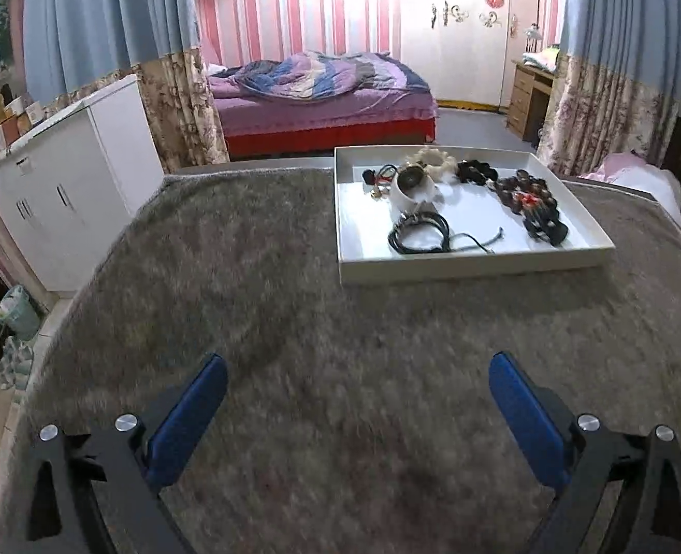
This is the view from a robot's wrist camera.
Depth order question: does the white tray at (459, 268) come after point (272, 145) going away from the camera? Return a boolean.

False

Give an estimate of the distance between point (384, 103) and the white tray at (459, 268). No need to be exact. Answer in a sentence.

The segment joining point (384, 103) and the white tray at (459, 268) has a length of 2.0 metres.

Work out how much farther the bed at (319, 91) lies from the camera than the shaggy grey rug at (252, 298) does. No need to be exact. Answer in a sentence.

The range offset of the bed at (319, 91) beyond the shaggy grey rug at (252, 298) is 1.6 metres.

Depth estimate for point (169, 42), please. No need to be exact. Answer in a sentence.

Point (169, 42) appears at a camera distance of 1.0 metres.

